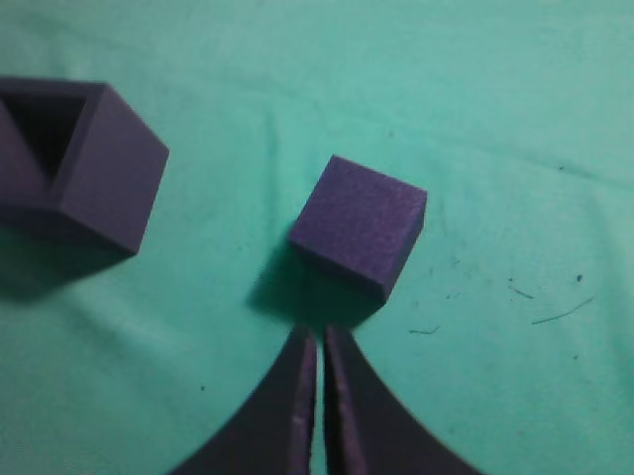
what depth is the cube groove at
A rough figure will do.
Somewhere near 0.30m.
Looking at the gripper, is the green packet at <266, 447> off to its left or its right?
I'd need a view that shows the green packet, and this one doesn't.
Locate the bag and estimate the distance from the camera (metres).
This photo doesn't show any bag.
